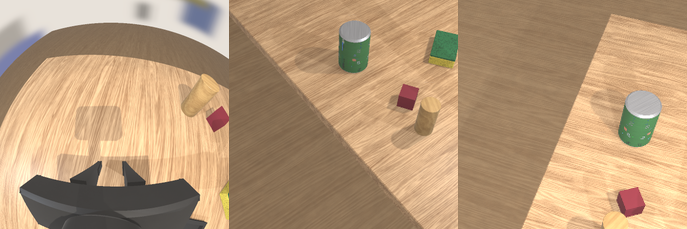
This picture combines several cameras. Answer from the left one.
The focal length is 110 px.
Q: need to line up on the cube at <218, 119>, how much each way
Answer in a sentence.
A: Aiming the tool tip at the cube at <218, 119> without moving forward requires 21.9 centimeters right and 6.5 centimeters up.
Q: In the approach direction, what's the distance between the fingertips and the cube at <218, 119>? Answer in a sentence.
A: In the pointing direction, the distance still to close between the jaws and the cube at <218, 119> is 1.1 centimeters.
